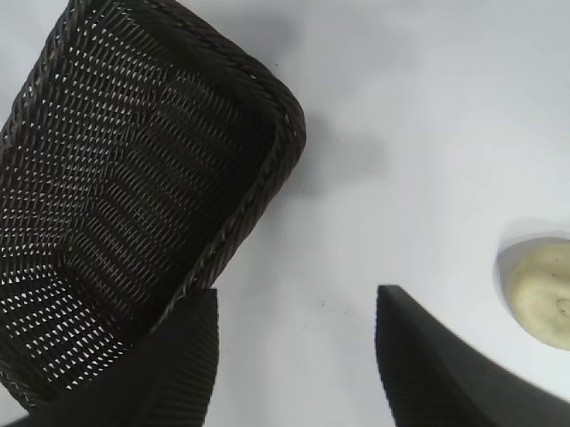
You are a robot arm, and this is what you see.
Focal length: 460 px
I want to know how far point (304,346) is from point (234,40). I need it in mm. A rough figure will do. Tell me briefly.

245 mm or so.

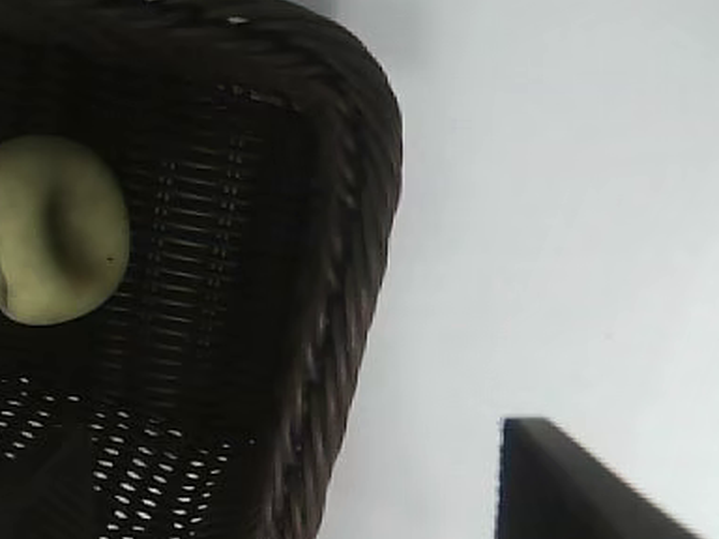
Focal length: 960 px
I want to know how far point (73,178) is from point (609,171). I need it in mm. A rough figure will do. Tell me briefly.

170 mm or so.

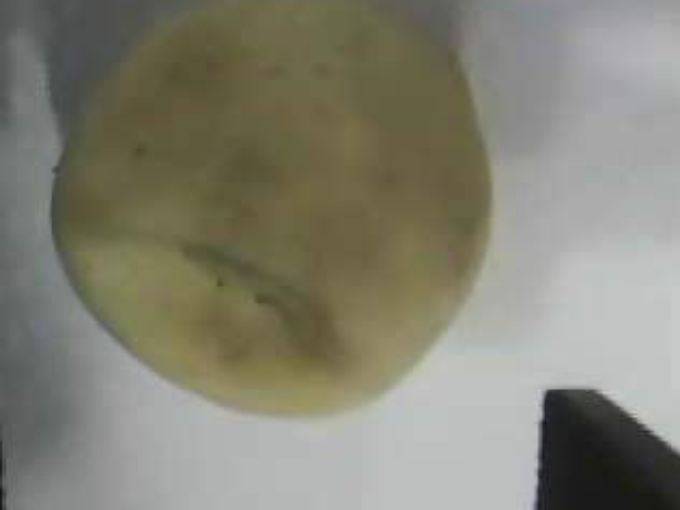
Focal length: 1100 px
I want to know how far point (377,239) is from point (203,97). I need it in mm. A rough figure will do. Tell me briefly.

31 mm or so.

